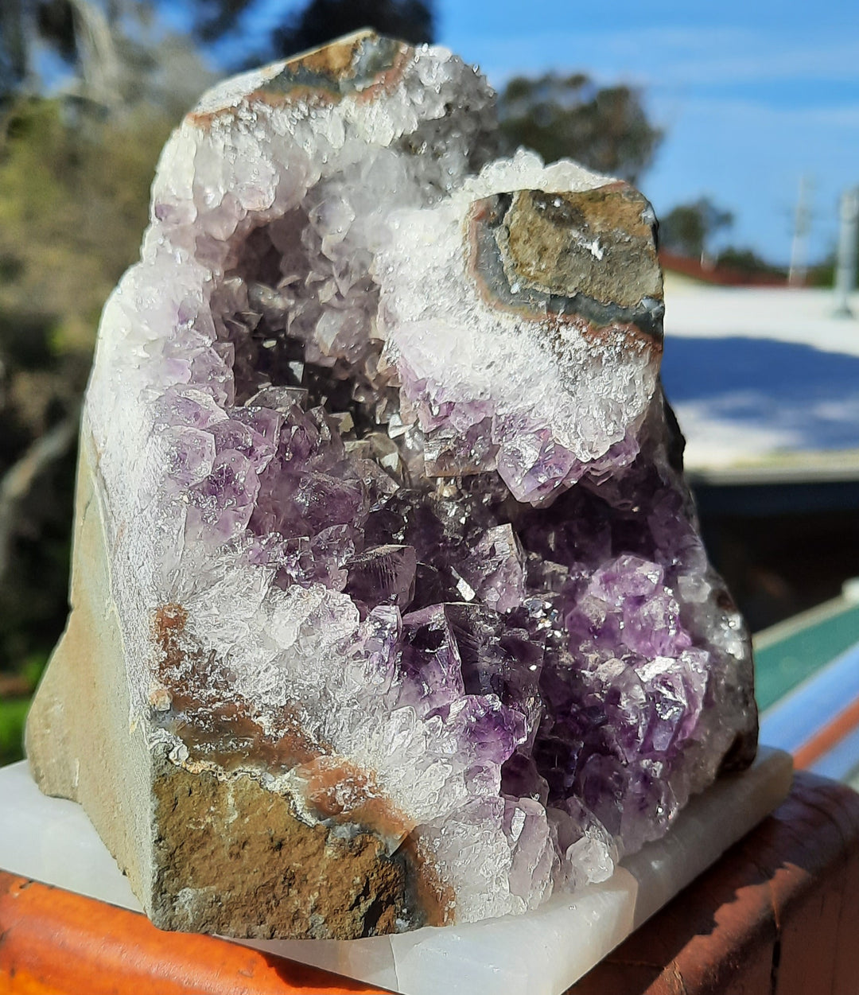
> How far away does the purple amethyst crystal at pixel (x=405, y=494) sit from the point where this was shot?
0.224 metres
> Could you tell me how far apart the purple amethyst crystal at pixel (x=405, y=494) and the surface at (x=161, y=467) really are?
0.040 metres
> How much distance separates the camera from the surface at (x=633, y=810)?
0.221 metres
> I want to know how far the surface at (x=161, y=467) is from the camera.
0.203 metres
> Less than 0.09 metres between the lens and the surface at (x=594, y=694)? Write 1 for yes and 0 for no.
0
